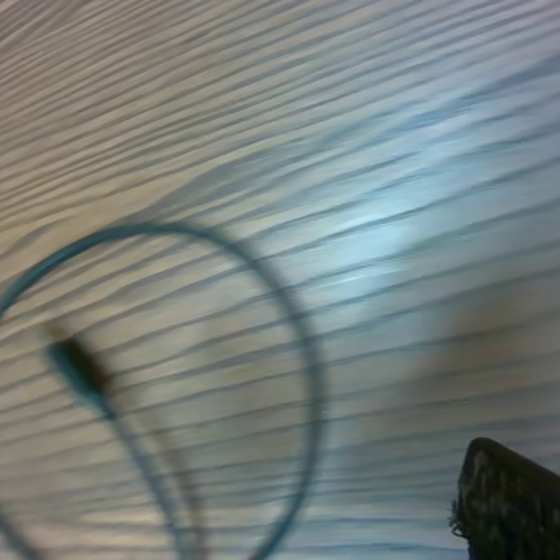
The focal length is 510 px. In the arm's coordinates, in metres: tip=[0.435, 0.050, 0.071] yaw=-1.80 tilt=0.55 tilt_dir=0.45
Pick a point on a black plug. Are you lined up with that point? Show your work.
Black plug: at (72, 360)
Going straight down, the gripper lands at: (304, 380)
Error right in the picture ≈ -0.095 m
Error up in the picture ≈ -0.001 m
Picture right, in the arm's axes = (cos(yaw), sin(yaw)) = (cos(-1.80), sin(-1.80)) = (-0.227, -0.974)
Picture up, in the arm's axes = (-sin(yaw), cos(yaw)) = (0.974, -0.227)
Move = error right × picture right + error up × picture up = -0.095 × (-0.227, -0.974) + (-0.001) × (0.974, -0.227) = (0.021, 0.093) m
New position = tip + move = (0.435, 0.050) + (0.021, 0.093) = (0.456, 0.143) m
Distance to move = √(0.021² + 0.093²) = 0.095 m
Lined up (within 0.02 m)? 0.095 ≥ 0.02, so no
